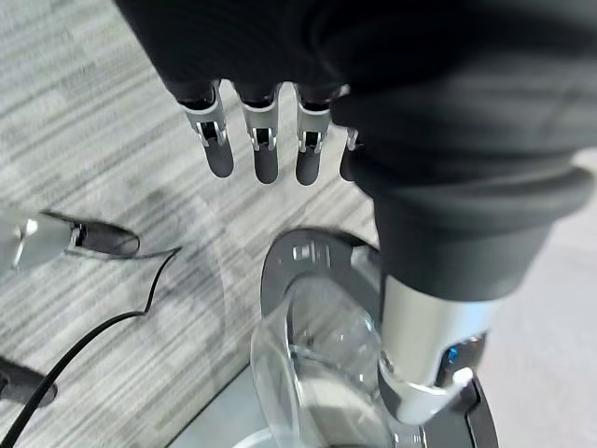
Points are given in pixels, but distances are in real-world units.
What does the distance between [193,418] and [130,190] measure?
1.928 feet

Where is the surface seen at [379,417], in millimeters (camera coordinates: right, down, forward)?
(85, 201, 333)

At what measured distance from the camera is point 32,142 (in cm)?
51.1

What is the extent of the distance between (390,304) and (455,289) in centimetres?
2.5

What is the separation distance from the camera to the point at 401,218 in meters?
0.061

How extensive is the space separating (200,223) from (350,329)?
0.460m

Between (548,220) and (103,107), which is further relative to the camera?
(103,107)

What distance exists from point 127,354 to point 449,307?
75.9 cm

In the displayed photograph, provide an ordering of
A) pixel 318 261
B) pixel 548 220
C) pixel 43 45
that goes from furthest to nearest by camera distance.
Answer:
pixel 43 45 > pixel 318 261 > pixel 548 220

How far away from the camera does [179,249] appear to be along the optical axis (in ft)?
2.175

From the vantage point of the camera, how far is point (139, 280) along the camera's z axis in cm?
64.2

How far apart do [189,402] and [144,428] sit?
110 millimetres

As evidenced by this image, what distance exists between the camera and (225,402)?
0.750m

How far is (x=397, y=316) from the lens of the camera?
0.280 feet

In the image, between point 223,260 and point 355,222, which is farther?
point 355,222

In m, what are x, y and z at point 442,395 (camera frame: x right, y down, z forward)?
(0.048, 0.054, 0.102)

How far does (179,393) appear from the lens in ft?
2.375

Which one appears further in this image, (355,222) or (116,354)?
(355,222)

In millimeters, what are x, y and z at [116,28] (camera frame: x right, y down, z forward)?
(-345, -390, 533)

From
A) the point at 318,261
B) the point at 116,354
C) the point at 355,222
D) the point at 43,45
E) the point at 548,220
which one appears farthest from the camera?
the point at 355,222

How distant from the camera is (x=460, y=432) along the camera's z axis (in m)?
0.257

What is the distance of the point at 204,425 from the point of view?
729 mm

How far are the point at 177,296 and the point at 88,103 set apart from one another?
42.0 centimetres
